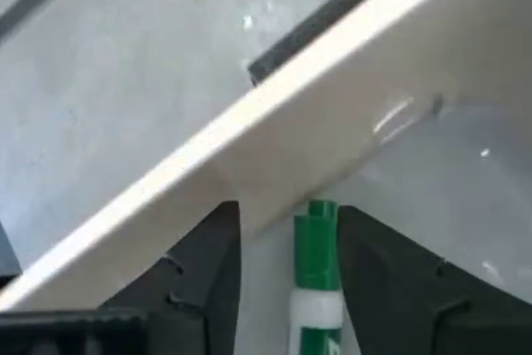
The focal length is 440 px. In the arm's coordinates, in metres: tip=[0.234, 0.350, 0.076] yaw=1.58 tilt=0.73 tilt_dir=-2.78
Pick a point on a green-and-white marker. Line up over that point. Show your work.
Green-and-white marker: at (317, 292)
Where the gripper would land: (317, 239)
Error right in the picture ~ -0.001 m
Error up in the picture ~ -0.017 m
Picture right, in the arm's axes = (cos(yaw), sin(yaw)) = (cos(1.58), sin(1.58)) = (-0.009, 1.000)
Picture up, in the arm's axes = (-sin(yaw), cos(yaw)) = (-1.000, -0.009)
Move = error right * picture right + error up * picture up = -0.001 * (-0.009, 1.000) + (-0.017) * (-1.000, -0.009) = (0.017, -0.001) m
Goal = tip + move = (0.234, 0.350) + (0.017, -0.001) = (0.251, 0.349) m
Distance to move = sqrt(0.017**2 + (-0.001)**2) = 0.017 m
Already lined up (within 0.02 m)? 0.017 < 0.02, so yes
